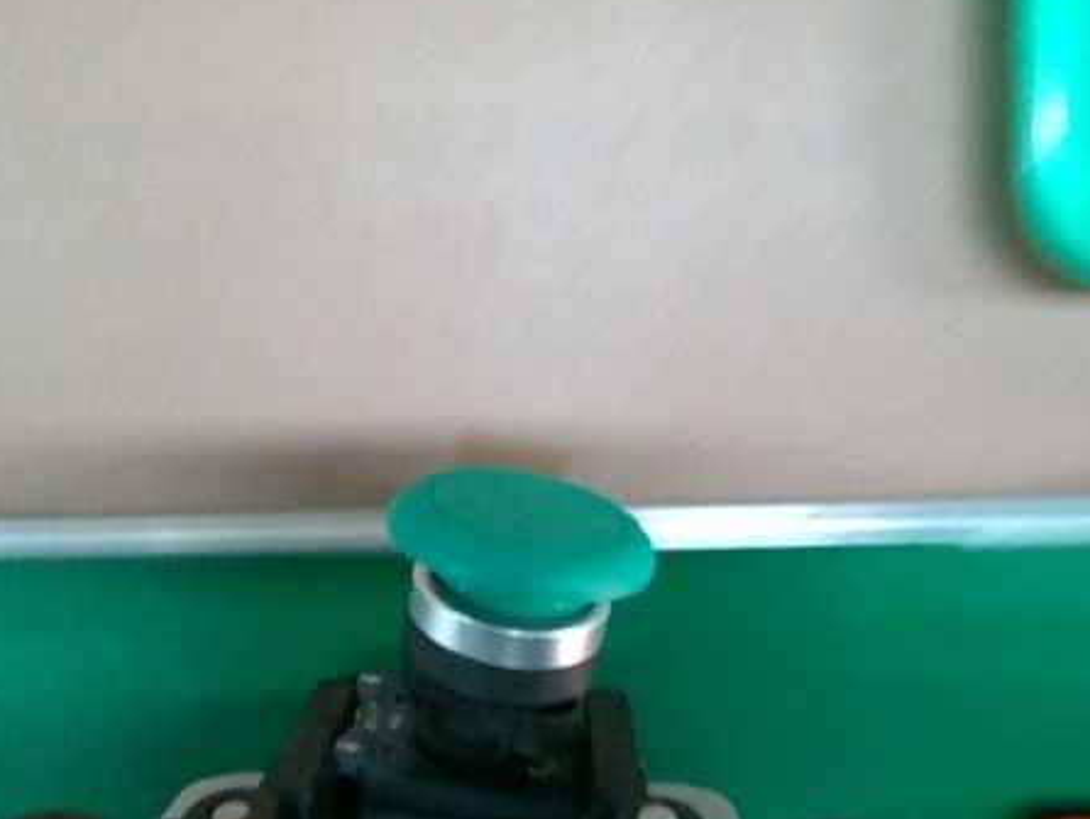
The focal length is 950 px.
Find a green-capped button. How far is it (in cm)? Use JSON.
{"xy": [529, 548], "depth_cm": 13.6}
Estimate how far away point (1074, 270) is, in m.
0.228
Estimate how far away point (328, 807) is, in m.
0.133
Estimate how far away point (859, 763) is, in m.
0.190
